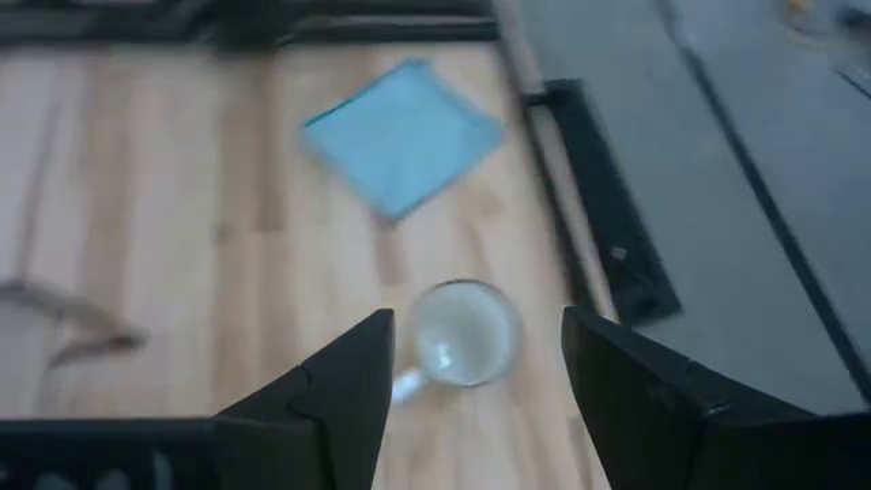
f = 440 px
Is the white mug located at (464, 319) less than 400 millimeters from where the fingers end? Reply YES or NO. YES
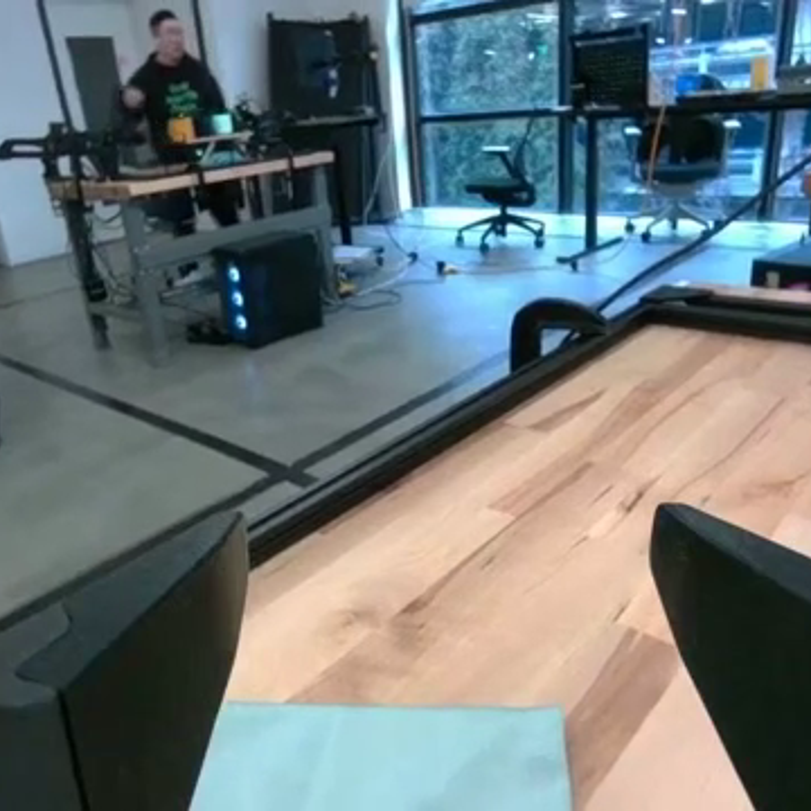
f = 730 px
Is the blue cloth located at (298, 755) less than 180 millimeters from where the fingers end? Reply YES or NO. NO
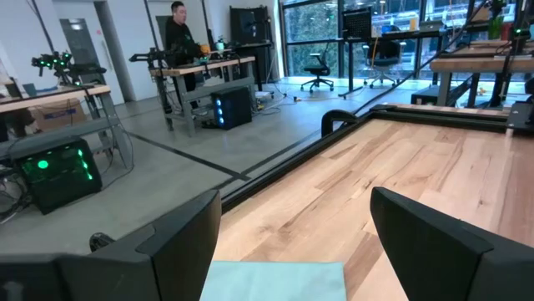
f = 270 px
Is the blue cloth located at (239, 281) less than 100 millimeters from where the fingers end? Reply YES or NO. NO
